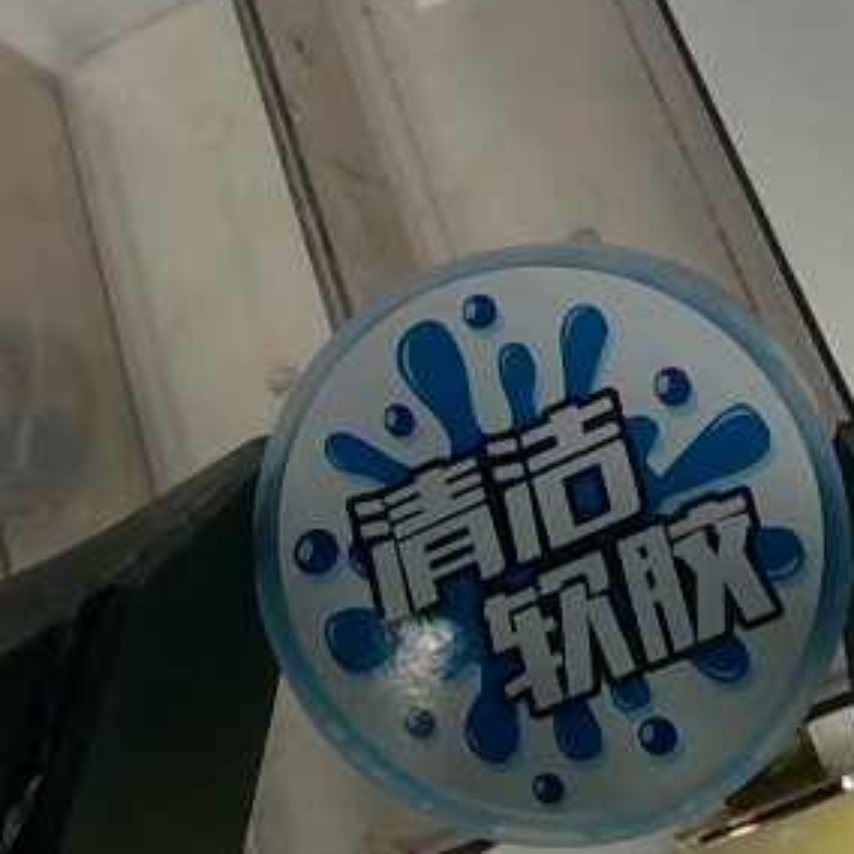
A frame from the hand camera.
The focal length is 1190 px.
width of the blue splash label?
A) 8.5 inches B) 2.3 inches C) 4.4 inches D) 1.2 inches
B)
